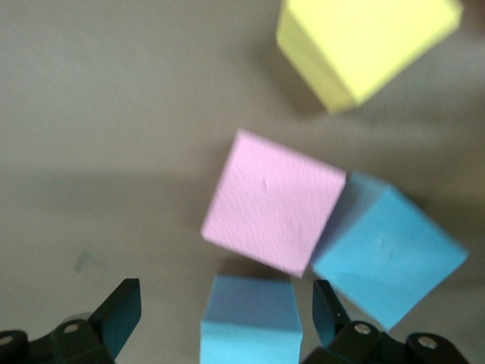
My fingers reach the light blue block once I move 1 cm right, 2 cm down and 1 cm forward.
